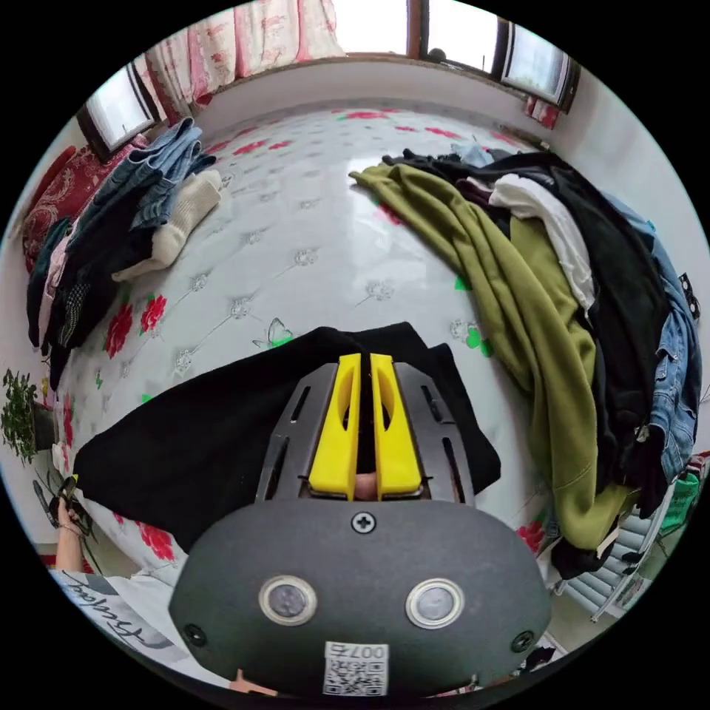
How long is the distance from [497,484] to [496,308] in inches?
7.70

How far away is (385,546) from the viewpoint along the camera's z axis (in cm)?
3.8

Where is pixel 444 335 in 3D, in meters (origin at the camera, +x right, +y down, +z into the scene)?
(0.098, -0.030, 0.218)

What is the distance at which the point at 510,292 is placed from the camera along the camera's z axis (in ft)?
0.602

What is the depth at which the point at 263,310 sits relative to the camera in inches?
9.33

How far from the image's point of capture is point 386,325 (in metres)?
0.224

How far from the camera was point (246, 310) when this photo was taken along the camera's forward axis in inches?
9.39

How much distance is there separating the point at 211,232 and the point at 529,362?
529 millimetres

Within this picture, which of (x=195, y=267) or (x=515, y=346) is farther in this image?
(x=195, y=267)

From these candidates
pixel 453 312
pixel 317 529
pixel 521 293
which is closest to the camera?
pixel 317 529

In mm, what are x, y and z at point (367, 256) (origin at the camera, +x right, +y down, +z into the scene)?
(14, -139, 252)

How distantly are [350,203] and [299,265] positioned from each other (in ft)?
0.508

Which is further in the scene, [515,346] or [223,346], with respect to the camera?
[223,346]

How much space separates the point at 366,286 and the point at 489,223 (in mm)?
193

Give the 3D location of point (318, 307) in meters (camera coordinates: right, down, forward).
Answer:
(-0.044, -0.064, 0.234)

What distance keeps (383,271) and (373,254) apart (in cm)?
3.3

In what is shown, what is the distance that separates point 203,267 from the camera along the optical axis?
270 mm

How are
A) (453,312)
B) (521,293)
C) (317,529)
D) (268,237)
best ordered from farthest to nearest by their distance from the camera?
(268,237) → (453,312) → (521,293) → (317,529)

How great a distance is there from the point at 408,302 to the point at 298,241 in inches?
7.26

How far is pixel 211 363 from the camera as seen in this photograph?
8.72 inches

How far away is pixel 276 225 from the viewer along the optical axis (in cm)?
28.2

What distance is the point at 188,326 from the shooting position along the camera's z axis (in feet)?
0.787
